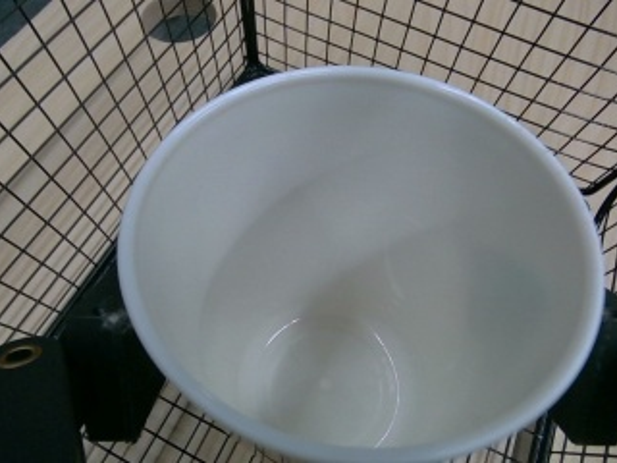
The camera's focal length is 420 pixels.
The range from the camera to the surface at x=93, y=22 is 27.2 centimeters.
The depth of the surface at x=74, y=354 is 6.7 centimeters.
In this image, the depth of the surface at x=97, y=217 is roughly 21.2 centimeters.
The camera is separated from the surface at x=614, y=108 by 25.9 centimeters.
